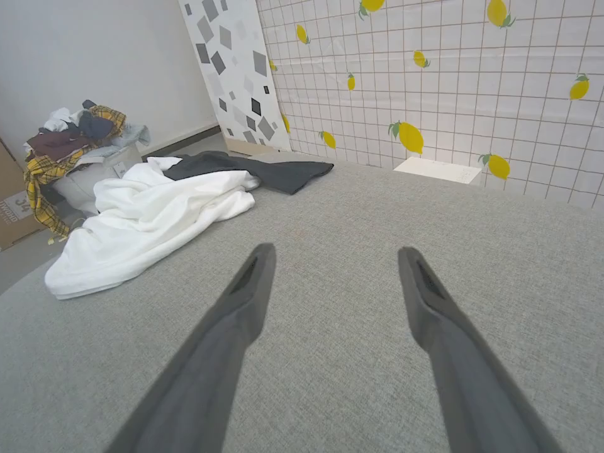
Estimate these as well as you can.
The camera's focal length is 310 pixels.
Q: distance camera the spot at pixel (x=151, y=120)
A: About 188.3 cm.
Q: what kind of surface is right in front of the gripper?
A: a grey, fabric-like surface
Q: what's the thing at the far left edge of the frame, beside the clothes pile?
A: It looks like a brown cardboard box.
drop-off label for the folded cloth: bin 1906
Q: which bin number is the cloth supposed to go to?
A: bin 1906
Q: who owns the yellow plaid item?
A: can't tell from the photo
